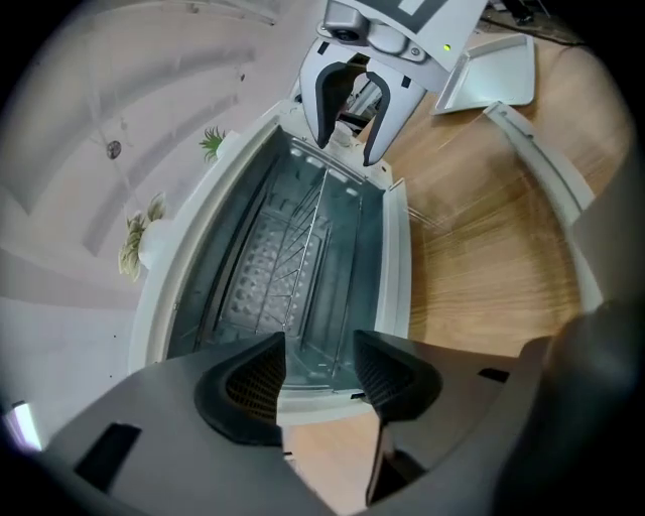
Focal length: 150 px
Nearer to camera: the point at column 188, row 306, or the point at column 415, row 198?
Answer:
The point at column 188, row 306.
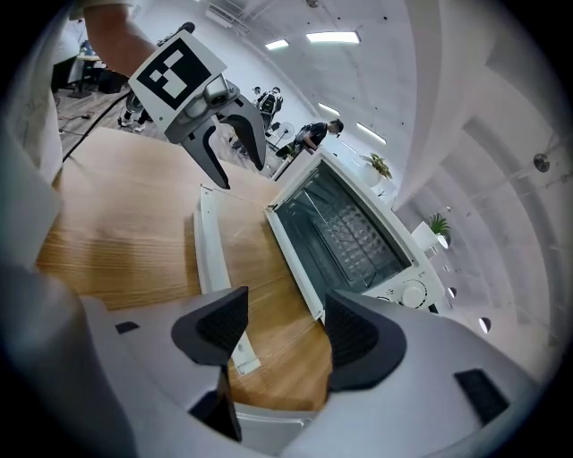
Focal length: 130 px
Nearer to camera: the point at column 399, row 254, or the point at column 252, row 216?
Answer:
The point at column 399, row 254.
